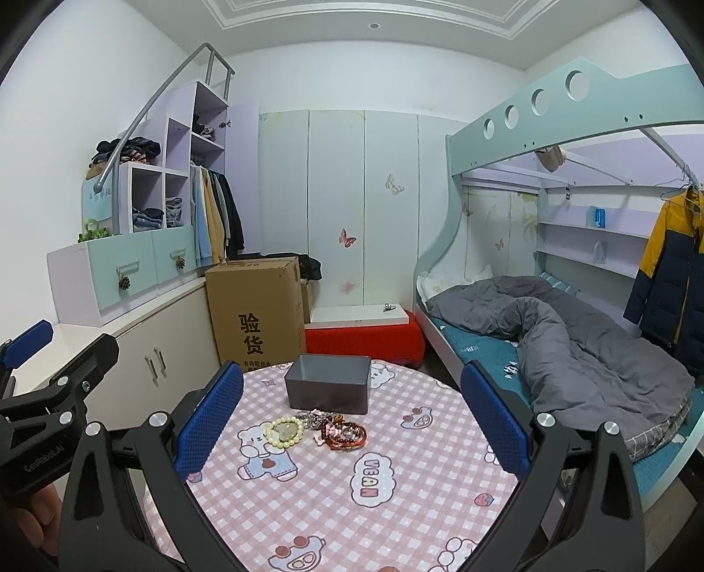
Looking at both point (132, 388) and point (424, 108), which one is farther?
point (424, 108)

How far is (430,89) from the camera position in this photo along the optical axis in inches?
65.51

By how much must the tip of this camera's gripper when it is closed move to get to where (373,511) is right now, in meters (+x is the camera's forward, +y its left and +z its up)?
(0.117, -0.026, -0.238)

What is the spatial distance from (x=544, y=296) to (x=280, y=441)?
5.277 ft

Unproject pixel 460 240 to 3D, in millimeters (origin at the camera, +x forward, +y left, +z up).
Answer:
(1943, -830, 354)

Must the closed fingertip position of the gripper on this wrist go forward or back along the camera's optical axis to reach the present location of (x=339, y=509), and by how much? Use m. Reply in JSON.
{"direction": "forward", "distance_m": 0.123}

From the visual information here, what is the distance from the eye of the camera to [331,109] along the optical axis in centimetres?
168.5

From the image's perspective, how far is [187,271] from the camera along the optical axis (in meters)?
1.22

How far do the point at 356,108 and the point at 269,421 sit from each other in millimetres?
2013

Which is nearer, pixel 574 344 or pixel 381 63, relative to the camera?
pixel 574 344

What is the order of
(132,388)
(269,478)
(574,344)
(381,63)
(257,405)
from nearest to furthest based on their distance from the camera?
(269,478) < (257,405) < (132,388) < (574,344) < (381,63)

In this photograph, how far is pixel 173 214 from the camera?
116.4 centimetres

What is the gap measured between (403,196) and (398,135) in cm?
47.3

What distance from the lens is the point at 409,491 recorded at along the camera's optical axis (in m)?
0.27

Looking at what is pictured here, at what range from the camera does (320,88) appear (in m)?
1.64

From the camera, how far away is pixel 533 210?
189.3 cm

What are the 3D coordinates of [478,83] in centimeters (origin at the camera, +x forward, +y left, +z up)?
(164.2, -107.9, 172.7)

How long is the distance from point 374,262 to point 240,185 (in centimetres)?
111.2

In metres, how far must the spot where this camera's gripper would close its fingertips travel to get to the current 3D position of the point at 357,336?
1.60

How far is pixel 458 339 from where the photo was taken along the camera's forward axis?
4.330 ft

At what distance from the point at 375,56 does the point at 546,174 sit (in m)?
1.58

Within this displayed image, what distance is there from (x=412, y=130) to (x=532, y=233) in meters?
1.32

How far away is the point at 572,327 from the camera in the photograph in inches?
40.28

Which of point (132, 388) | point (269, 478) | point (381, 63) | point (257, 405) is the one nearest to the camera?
point (269, 478)

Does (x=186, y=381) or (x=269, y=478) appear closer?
(x=269, y=478)

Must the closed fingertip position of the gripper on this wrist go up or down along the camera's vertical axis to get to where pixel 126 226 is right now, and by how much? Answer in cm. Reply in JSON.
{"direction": "up", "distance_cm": 27.1}

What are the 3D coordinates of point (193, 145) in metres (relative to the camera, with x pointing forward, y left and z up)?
(1.340, 0.998, 0.892)
